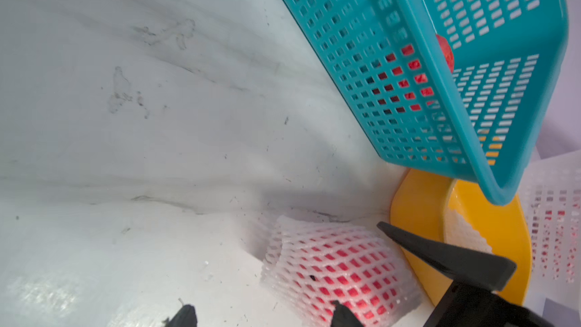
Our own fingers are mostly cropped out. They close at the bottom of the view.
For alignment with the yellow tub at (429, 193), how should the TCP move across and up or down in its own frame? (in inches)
6.5 inches to the right / 0.8 inches down
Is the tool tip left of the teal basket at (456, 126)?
Yes
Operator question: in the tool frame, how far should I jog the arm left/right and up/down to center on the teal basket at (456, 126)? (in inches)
4.9 inches to the right / 2.2 inches up
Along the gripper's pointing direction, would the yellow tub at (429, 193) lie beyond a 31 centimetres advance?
No
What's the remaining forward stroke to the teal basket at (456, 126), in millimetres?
89 millimetres
